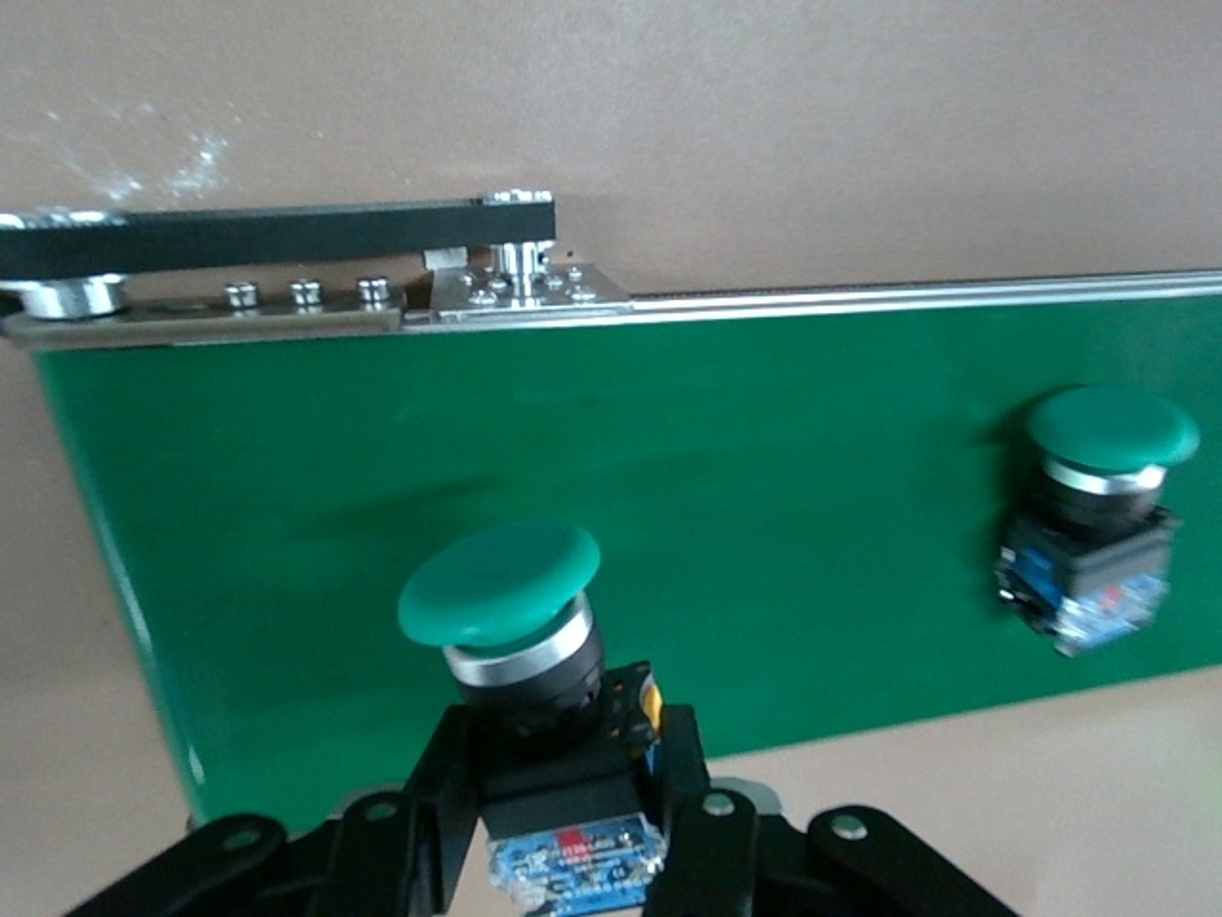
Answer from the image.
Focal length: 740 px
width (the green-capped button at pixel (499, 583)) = 3.9 centimetres
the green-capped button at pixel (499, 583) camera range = 13.7 centimetres
